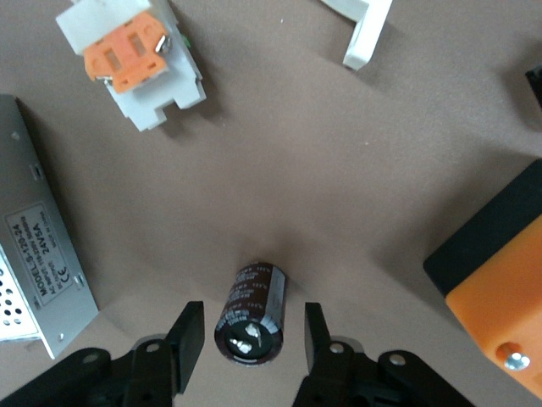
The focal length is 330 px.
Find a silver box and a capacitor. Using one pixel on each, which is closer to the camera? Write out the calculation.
Silver box: pixel (35, 254), depth ≈ 15.9 cm
Capacitor: pixel (251, 312), depth ≈ 13.7 cm
Depths: 13.7 < 15.9
Closer: capacitor
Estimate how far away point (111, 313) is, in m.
0.197
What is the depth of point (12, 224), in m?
0.149
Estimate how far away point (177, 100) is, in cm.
13.6
